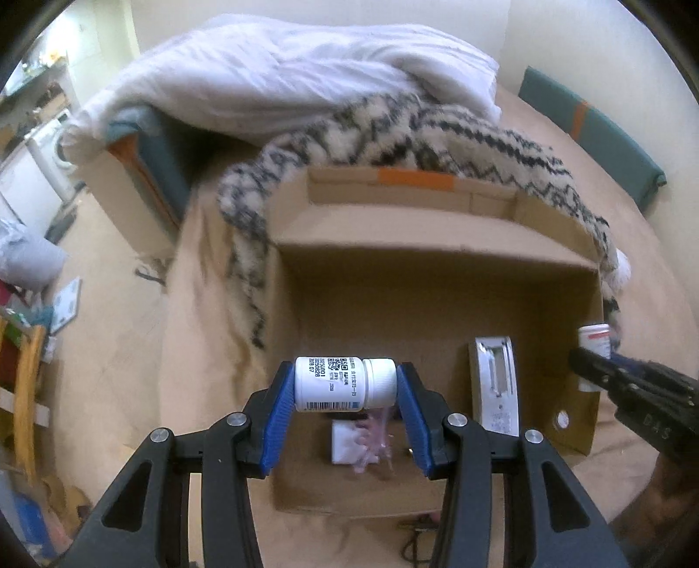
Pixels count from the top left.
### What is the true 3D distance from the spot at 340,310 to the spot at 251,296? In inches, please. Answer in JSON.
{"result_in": 4}

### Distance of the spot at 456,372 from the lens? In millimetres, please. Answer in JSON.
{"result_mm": 253}

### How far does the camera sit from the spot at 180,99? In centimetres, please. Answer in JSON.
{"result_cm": 25}

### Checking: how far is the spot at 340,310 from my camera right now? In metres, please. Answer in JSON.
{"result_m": 0.26}

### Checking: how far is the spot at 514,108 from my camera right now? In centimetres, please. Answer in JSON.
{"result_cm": 80}

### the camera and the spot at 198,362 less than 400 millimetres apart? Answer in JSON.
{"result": true}

